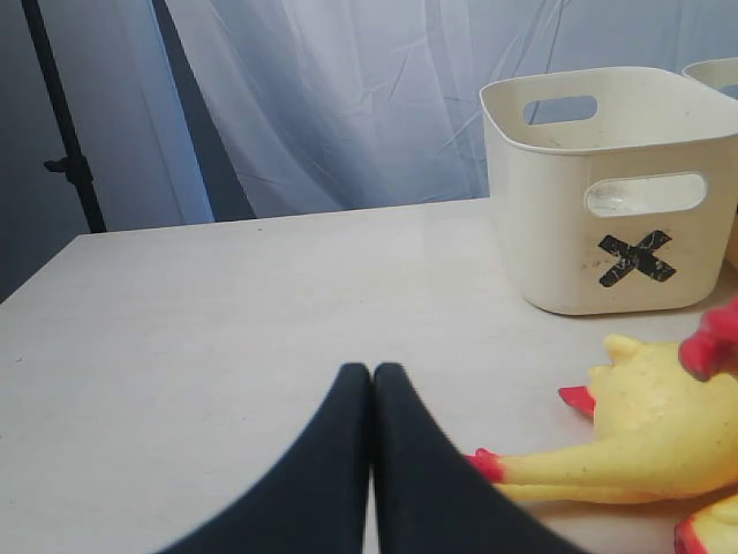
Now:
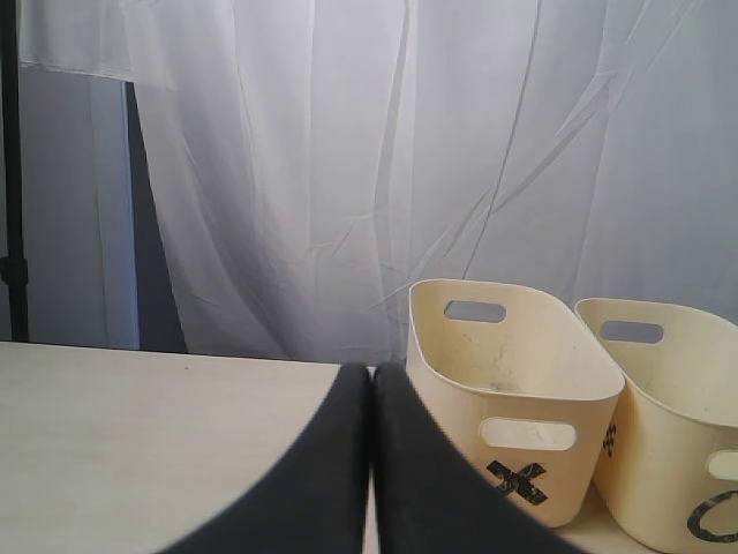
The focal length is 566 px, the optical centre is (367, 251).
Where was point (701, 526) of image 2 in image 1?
out of view
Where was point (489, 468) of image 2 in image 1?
[601, 245]
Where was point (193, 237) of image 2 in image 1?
[243, 113]
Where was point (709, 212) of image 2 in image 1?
out of view
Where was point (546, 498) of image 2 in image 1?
[674, 271]
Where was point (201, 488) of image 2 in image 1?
[291, 322]
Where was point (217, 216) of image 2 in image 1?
[262, 83]
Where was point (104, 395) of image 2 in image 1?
[183, 262]
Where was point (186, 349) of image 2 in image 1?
hidden
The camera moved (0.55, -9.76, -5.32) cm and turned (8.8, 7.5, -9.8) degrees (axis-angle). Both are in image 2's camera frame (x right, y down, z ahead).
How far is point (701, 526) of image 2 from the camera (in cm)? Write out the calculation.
In image 1: out of view, so can't triangulate
Estimated depth ~ 49.0 cm
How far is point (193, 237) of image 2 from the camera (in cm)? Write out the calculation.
In image 1: (243, 113)
Lens distortion: small
Corrected for the turn = (243, 113) rotated by (-8.8, -7.5, 9.8) degrees = (186, 174)
Shift in y = 174 - 237 = -63 px
Pixels from centre = 174 - 251 = -77 px
Depth = (focal length * move down - pixels from centre * move ahead) / shift = (566 * (-9.76) - (-77) * (-5.32)) / (-63) = (-5524.16 - 409.64) / (-63) = -5933.8 / (-63) = 94.2 cm
